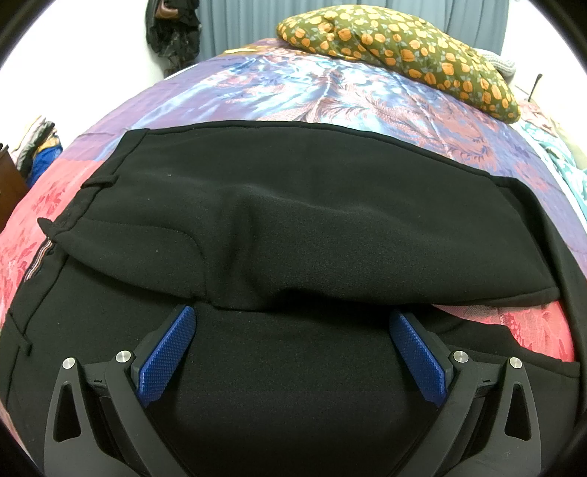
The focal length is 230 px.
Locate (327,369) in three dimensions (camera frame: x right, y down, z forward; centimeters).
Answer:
(1.5, 5.5, 8.4)

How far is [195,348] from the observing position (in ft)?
0.28

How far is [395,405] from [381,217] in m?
0.10

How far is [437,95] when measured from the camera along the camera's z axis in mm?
473

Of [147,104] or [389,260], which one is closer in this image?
[389,260]

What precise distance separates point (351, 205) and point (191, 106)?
28.5 centimetres

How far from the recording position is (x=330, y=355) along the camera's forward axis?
89 millimetres

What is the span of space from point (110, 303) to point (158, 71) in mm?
2404

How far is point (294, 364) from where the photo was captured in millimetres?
85

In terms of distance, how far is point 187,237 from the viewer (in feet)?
0.34

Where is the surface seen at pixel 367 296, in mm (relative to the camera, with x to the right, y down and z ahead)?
(31, 24, 90)

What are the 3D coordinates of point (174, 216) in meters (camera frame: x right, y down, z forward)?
(-0.062, -0.012, 0.108)

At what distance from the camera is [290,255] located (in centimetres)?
9.6

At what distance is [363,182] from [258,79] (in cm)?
34.1

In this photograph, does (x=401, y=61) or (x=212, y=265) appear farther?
(x=401, y=61)

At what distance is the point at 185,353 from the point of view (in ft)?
0.28

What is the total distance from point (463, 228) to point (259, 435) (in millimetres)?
178

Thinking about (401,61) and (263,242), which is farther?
(401,61)

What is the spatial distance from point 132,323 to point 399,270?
0.13 m

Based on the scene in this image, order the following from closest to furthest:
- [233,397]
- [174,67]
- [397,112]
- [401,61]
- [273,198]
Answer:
[233,397] → [273,198] → [397,112] → [401,61] → [174,67]

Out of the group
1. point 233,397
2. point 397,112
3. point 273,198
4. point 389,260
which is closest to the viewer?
point 233,397

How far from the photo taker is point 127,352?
6.0 cm

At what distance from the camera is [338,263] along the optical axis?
0.304ft
